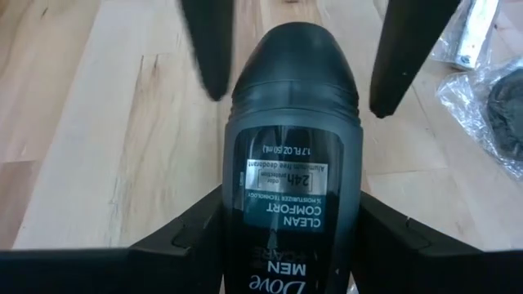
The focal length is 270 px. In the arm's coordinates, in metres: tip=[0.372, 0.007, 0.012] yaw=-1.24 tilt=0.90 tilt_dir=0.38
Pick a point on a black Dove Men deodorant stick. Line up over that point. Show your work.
Black Dove Men deodorant stick: at (293, 155)
Where the gripper would land: (287, 195)
Error right in the image ≈ 0.002 m
Error up in the image ≈ -0.004 m
Image right, in the arm's axes = (cos(yaw), sin(yaw)) = (cos(-1.24), sin(-1.24)) = (0.325, -0.946)
Image up, in the arm's axes = (-sin(yaw), cos(yaw)) = (0.946, 0.325)
Move = error right × image right + error up × image up = 0.002 × (0.325, -0.946) + (-0.004) × (0.946, 0.325) = (-0.003, -0.003) m
Goal = tip + move = (0.372, 0.007) + (-0.003, -0.003) = (0.369, 0.004) m
Length of the move = √((-0.003)² + (-0.003)²) = 0.004 m
Already lined up (within 0.02 m)? 0.004 < 0.02, so yes
